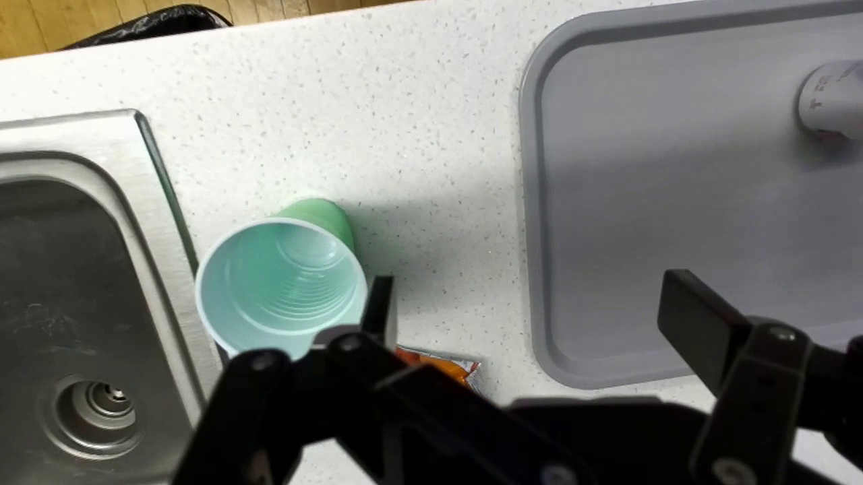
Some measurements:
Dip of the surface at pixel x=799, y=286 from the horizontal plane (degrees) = 1
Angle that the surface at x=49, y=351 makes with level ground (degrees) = 5
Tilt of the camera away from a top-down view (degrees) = 19
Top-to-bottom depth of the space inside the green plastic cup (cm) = 11.5
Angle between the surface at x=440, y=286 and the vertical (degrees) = 90
